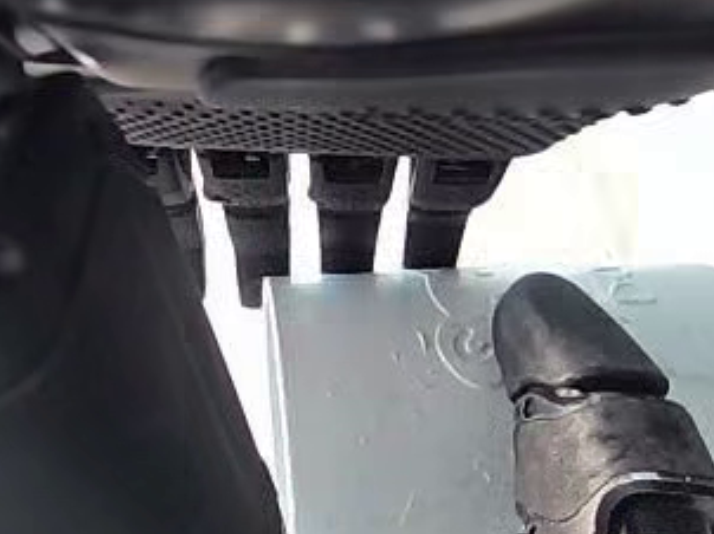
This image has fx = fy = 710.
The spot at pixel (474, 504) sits 11.7 cm from the camera.
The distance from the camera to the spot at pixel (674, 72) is 7.2 cm.
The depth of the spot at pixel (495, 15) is 6.0 cm.
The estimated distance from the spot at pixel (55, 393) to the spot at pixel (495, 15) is 4.8 cm.
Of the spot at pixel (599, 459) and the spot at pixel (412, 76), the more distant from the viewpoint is the spot at pixel (599, 459).
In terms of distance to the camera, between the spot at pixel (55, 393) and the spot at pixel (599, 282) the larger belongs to the spot at pixel (599, 282).
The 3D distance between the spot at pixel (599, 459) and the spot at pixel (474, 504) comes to 3.3 cm.
